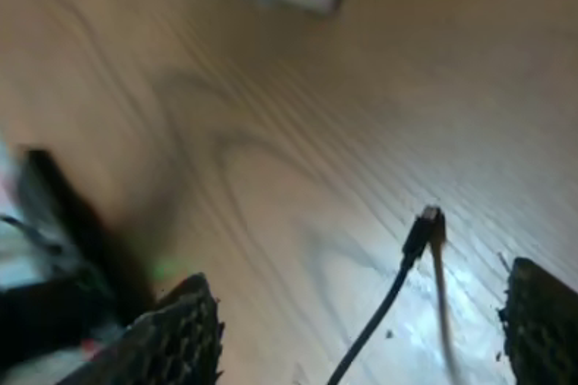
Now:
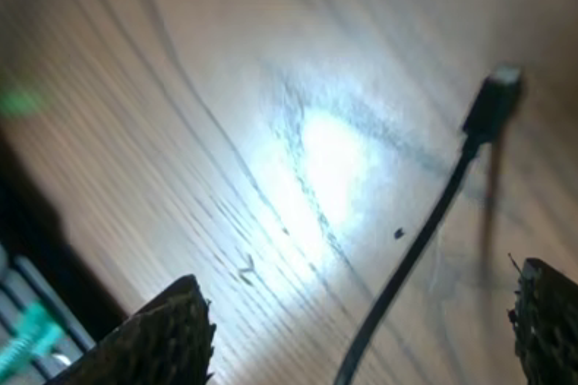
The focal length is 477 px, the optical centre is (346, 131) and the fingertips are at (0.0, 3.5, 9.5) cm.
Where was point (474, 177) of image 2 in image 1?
[424, 285]
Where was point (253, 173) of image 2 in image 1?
[296, 300]
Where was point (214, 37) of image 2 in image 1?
[266, 209]
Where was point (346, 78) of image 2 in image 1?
[344, 228]
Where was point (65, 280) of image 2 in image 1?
out of view
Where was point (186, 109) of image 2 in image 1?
[255, 260]
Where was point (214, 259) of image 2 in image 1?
[277, 371]
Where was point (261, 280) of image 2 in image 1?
[308, 382]
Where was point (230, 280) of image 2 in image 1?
[287, 384]
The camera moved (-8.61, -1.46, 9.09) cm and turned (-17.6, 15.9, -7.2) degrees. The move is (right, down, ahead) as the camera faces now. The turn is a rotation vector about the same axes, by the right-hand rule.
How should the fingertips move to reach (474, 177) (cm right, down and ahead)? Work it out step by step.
Match in image 1: (424, 285)
Lens distortion: small
Without the rotation = (424, 285) rotated by (17.6, -15.9, 7.2) degrees = (280, 133)
Shift in x = 280 - 474 = -194 px
Pixels from centre = 280 - 346 = -66 px
Depth = (focal length * move right - pixels from centre * move ahead) / shift = (477 * (-8.61) - (-66) * 9.09) / (-194) = (-4106.97 - (-599.94)) / (-194) = -3507.03 / (-194) = 18.1 cm
Right of the camera = (x - centre x) * depth / focal length = (474 - 346) * 18.1 / 477 = 4.9 cm
Down from the camera = (y - centre y) * depth / focal length = (177 - 131) * 18.1 / 477 = 1.7 cm
From the fingertips = (right, down, depth) - fingertips = (4.9, 1.7, 18.1) - (0.0, 3.5, 9.5) = (4.9, -1.8, 8.6) cm
Would the fingertips close on that exact spot? no
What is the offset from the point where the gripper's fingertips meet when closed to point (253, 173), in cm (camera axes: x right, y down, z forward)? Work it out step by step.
Match in image 1: (296, 300)
Lens distortion: small
Without the rotation = (296, 300) rotated by (17.6, -15.9, 7.2) degrees = (148, 137)
Shift in x = 148 - 253 = -105 px
Pixels from centre = 148 - 346 = -198 px
Depth = (focal length * move right - pixels from centre * move ahead) / shift = (477 * (-8.61) - (-198) * 9.09) / (-105) = (-4106.97 - (-1799.82)) / (-105) = -2307.15 / (-105) = 22.0 cm
Right of the camera = (x - centre x) * depth / focal length = (253 - 346) * 22.0 / 477 = -4.3 cm
Down from the camera = (y - centre y) * depth / focal length = (173 - 131) * 22.0 / 477 = 1.9 cm
From the fingertips = (right, down, depth) - fingertips = (-4.3, 1.9, 22.0) - (0.0, 3.5, 9.5) = (-4.3, -1.6, 12.5) cm
Would the fingertips close on that exact spot? no
